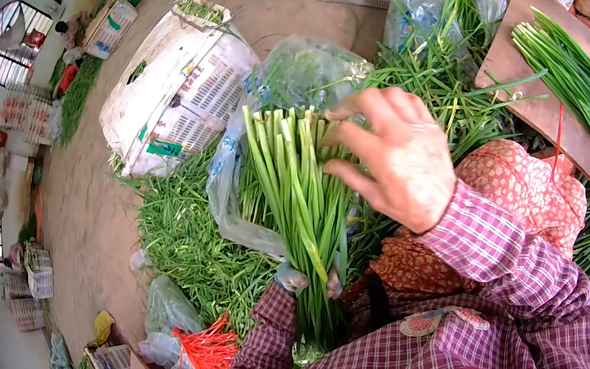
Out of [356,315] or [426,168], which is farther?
[356,315]

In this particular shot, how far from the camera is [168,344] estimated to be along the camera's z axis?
803mm

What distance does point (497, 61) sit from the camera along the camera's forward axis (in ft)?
1.072

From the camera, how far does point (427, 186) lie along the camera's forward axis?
17.9 centimetres

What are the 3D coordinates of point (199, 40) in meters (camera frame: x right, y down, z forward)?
(-0.313, -0.438, 0.678)

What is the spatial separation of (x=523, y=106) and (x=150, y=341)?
142.1cm

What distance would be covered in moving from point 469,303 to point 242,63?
92.6cm

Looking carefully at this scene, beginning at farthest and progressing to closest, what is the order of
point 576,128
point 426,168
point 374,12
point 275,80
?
1. point 374,12
2. point 275,80
3. point 576,128
4. point 426,168

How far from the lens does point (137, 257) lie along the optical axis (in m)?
1.184

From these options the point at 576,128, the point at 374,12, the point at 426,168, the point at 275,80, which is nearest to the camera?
the point at 426,168

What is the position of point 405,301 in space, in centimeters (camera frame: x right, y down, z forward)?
(17.2, 18.8, 35.9)

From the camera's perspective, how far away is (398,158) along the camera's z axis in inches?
7.08

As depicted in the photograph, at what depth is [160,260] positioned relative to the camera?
1.055m

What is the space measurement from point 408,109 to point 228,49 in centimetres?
76.2

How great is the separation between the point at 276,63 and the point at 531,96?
572 millimetres

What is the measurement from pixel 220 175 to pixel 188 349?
0.628 m

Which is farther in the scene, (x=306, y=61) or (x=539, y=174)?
(x=306, y=61)

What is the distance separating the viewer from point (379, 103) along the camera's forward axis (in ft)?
0.617

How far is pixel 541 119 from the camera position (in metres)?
0.290

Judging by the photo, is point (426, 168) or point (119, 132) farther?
point (119, 132)

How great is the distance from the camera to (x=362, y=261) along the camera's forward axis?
63.8 cm

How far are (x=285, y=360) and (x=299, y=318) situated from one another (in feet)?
0.274

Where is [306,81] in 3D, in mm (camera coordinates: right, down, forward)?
(22, -242, 580)
